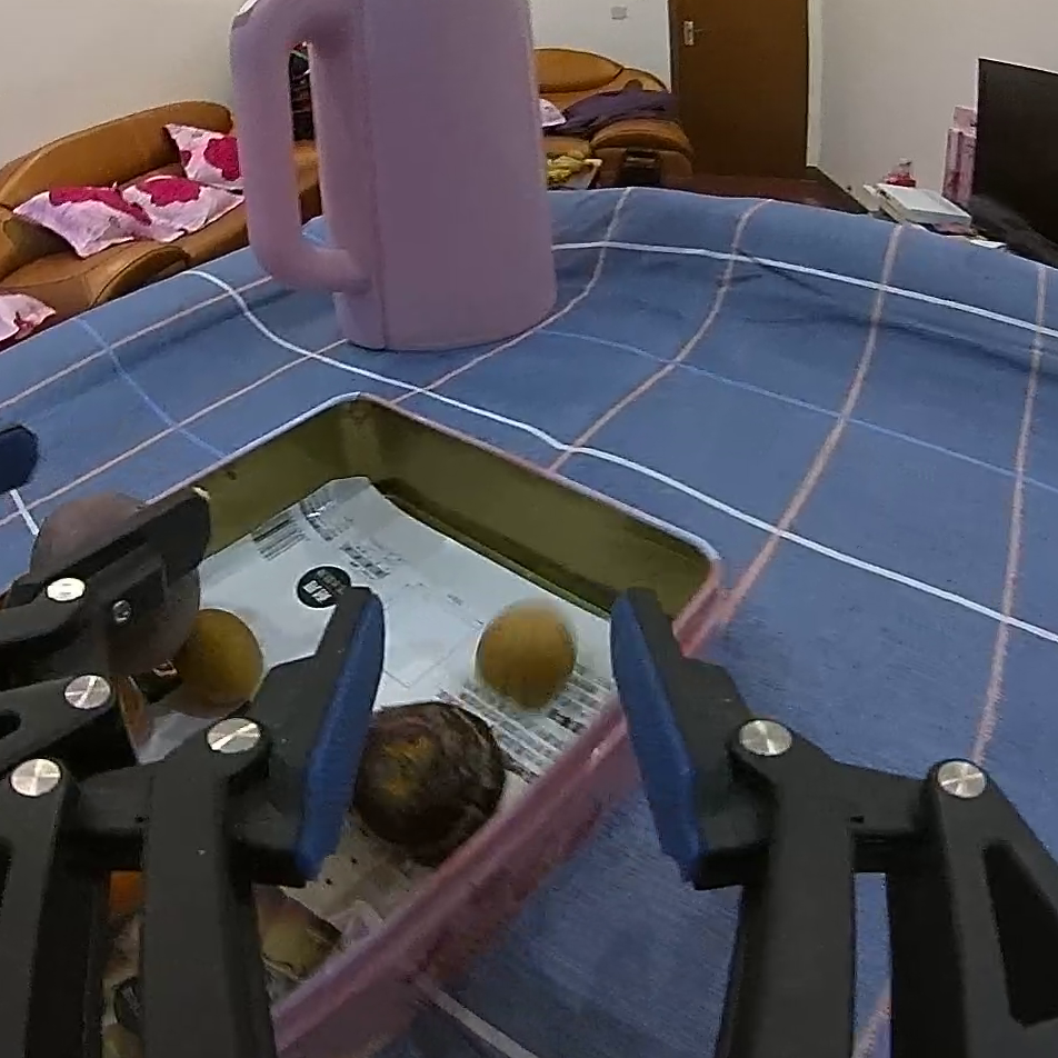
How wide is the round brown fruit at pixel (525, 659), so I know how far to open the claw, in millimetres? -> about 26 millimetres
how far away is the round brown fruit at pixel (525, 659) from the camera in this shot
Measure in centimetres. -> about 17.6 centimetres
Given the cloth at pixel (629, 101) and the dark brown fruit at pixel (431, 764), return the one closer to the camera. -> the dark brown fruit
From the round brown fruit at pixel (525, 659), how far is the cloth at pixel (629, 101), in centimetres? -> about 352.3 centimetres
